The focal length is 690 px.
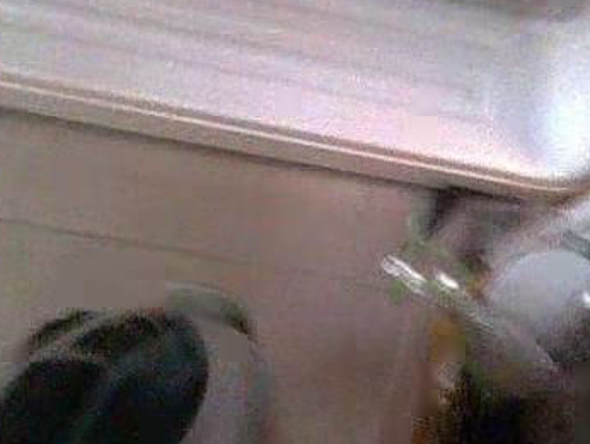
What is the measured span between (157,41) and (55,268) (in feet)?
0.642

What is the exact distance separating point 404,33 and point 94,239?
0.284 m

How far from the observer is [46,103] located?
50.7cm

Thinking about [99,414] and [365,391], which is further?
[365,391]

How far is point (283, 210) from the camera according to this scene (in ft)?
1.875

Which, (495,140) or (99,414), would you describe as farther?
(495,140)

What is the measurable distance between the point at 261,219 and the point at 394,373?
169 millimetres

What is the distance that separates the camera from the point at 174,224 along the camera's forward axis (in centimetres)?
56.1

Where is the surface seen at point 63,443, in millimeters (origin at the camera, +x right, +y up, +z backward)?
(-22, -21, -66)

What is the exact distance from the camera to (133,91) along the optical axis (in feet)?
1.562

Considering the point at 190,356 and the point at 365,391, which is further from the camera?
the point at 365,391

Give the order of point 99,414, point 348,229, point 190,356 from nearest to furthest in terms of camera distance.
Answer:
point 99,414 → point 190,356 → point 348,229

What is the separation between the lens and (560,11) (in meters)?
0.483

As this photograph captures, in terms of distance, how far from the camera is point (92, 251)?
1.806 ft

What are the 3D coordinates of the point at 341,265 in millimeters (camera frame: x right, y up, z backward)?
(38, -36, -567)

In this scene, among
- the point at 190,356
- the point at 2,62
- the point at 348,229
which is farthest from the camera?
the point at 348,229

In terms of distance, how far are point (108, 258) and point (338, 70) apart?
230 mm

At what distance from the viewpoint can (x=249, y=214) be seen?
0.569 metres

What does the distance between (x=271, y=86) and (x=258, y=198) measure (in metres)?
0.117

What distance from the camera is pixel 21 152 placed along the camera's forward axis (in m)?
0.558

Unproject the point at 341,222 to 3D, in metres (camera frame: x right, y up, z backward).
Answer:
(0.039, -0.001, -0.575)

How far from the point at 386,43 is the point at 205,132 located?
14.6 centimetres

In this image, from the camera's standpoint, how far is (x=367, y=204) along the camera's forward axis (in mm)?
579
